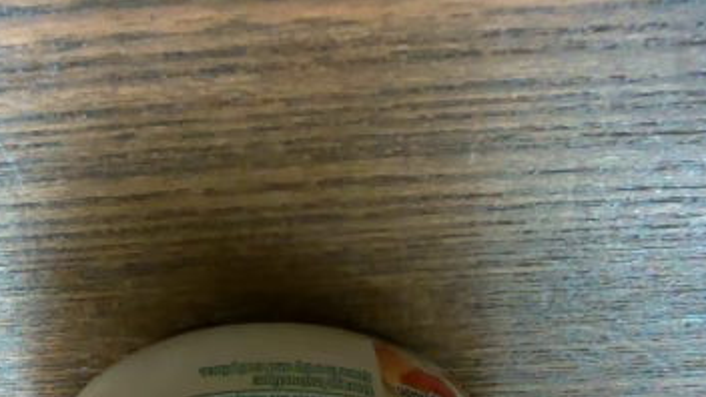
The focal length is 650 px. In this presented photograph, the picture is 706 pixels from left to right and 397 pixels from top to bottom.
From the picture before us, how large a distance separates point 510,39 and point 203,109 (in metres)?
0.032

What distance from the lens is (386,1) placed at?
6.4 cm

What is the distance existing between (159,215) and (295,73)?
0.92 inches

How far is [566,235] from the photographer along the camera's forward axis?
0.272ft

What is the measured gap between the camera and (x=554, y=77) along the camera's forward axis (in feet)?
0.232

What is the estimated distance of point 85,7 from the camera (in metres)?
0.061

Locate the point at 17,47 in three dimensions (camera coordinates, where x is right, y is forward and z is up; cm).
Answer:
(-3.3, 6.2, 1.5)

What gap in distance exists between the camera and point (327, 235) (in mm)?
79

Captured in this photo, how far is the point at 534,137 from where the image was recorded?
7.5 cm

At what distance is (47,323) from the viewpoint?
0.269ft

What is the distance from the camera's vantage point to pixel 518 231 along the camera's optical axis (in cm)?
8.2

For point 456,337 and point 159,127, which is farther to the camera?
point 456,337

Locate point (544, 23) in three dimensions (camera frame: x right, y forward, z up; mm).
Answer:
(18, 68, 17)

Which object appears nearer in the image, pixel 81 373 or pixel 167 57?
pixel 167 57

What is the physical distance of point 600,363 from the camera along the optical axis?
97mm

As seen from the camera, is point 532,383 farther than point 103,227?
Yes

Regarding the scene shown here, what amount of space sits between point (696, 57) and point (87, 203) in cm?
6.7

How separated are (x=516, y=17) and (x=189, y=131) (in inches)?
1.37

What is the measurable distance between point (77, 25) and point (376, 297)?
4.8 cm

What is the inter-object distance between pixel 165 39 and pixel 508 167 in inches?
1.57

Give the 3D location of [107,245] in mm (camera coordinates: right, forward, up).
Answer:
(-30, 76, -6)
